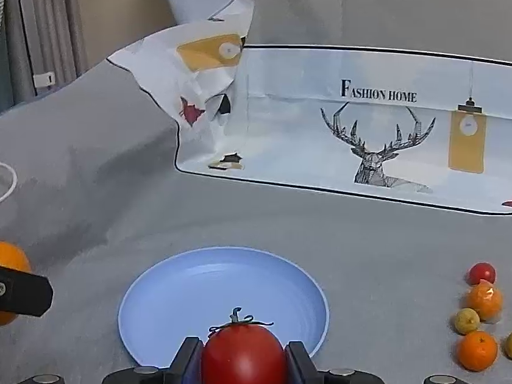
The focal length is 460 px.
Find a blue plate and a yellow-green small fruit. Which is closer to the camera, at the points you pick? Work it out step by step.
Blue plate: pixel (189, 292), depth: about 47.4 cm
Yellow-green small fruit: pixel (467, 320), depth: about 41.3 cm
Compare the depths: 41.3 < 47.4
Closer: yellow-green small fruit
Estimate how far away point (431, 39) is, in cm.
63.8
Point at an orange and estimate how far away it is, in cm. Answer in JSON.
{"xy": [478, 350], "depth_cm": 37.0}
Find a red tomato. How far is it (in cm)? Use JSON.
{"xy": [244, 367], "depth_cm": 12.6}
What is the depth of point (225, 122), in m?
0.809
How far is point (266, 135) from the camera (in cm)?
79.0
